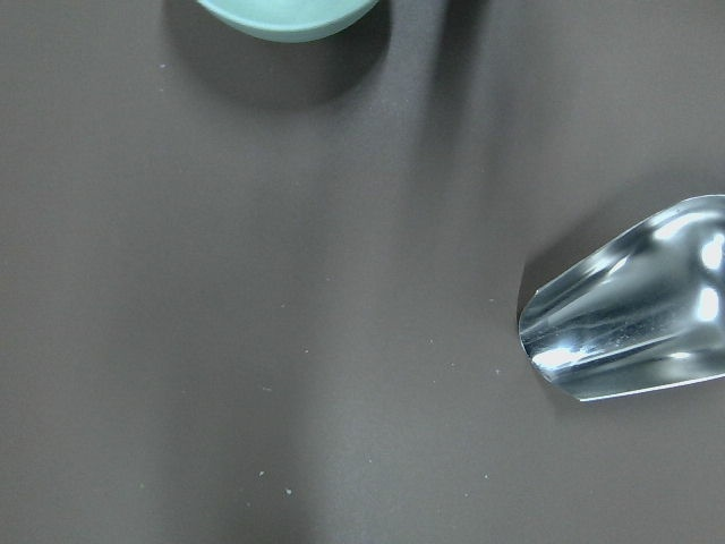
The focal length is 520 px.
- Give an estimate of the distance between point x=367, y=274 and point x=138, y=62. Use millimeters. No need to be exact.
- Approximately 185 millimetres.
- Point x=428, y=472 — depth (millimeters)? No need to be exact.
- Its depth is about 313 millimetres.
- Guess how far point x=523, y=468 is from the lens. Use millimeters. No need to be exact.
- 315 millimetres.
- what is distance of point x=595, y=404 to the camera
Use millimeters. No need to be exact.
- Roughly 317 millimetres from the viewpoint.
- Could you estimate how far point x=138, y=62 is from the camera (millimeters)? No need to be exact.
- Roughly 310 millimetres.
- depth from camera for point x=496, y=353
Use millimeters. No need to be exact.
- Somewhere near 315 millimetres.
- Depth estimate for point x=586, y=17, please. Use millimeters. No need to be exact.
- Estimated at 320 millimetres.
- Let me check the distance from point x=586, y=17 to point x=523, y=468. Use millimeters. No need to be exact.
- approx 277 millimetres
